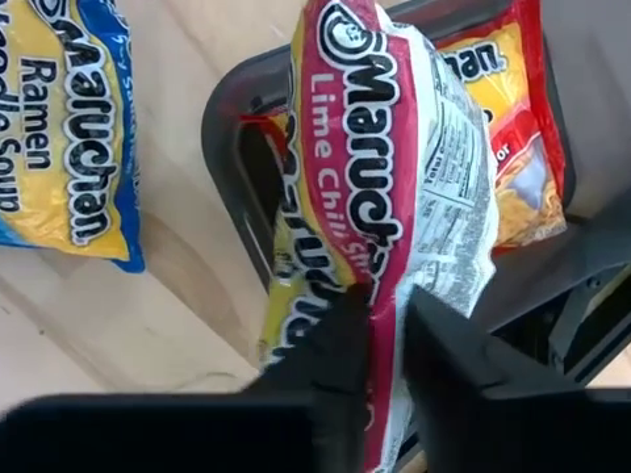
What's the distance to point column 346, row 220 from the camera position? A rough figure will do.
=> approx. 93 mm
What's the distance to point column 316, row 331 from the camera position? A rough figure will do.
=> approx. 79 mm
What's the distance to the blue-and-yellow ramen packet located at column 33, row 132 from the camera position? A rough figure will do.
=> approx. 138 mm
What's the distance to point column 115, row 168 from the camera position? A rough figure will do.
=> approx. 160 mm
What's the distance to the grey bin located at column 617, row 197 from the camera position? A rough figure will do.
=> approx. 239 mm
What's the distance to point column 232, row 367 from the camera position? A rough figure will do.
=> approx. 227 mm
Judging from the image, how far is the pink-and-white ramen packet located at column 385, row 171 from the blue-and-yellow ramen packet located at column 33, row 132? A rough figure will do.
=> approx. 114 mm
